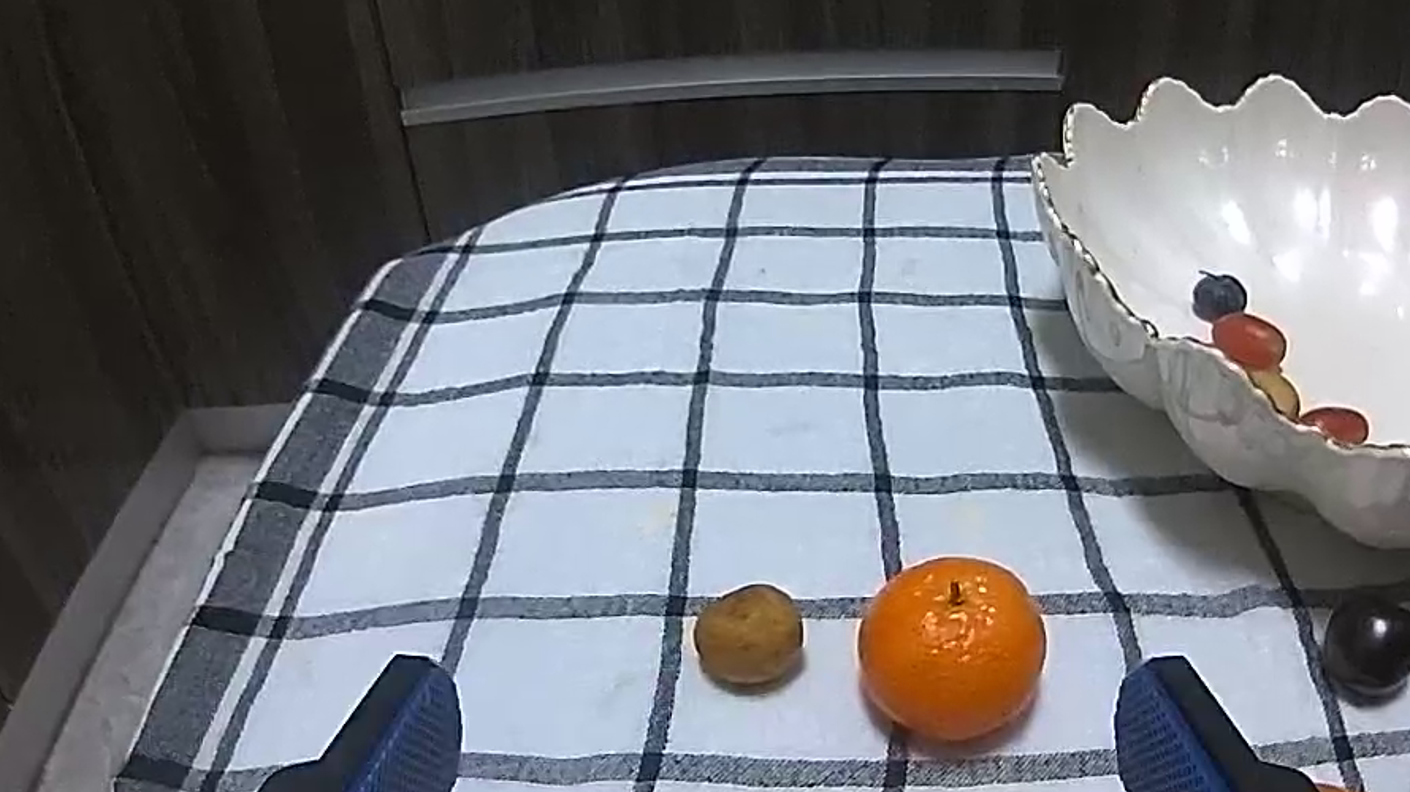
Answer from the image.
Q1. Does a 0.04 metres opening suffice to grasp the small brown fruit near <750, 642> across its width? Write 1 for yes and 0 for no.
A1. 1

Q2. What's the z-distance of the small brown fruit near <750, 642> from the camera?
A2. 237 millimetres.

